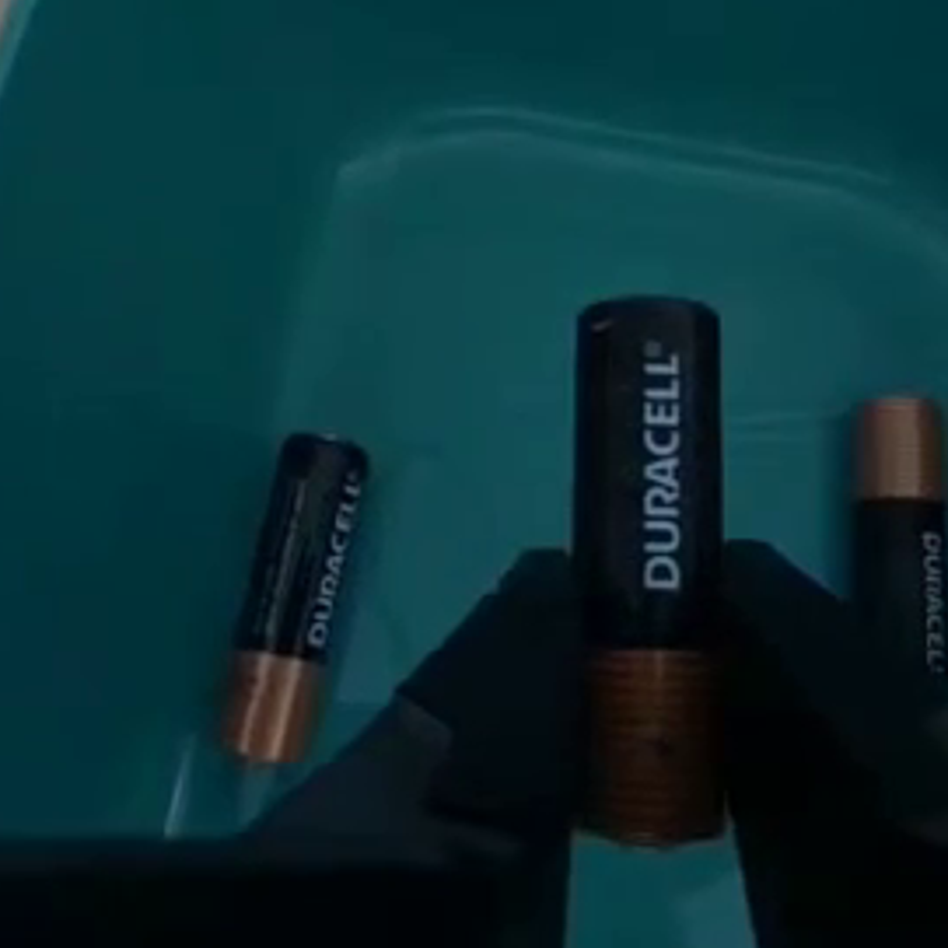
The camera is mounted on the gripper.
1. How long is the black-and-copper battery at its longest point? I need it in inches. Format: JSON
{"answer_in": 1.8}
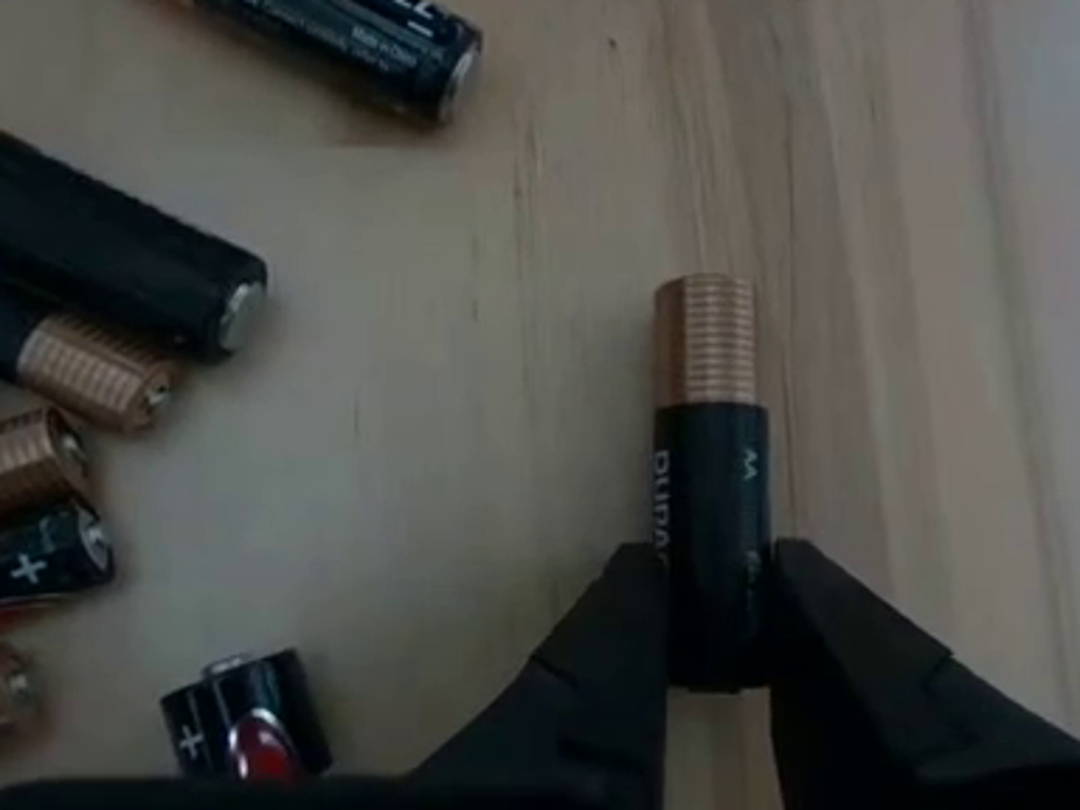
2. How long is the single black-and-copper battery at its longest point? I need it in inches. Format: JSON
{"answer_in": 1.9}
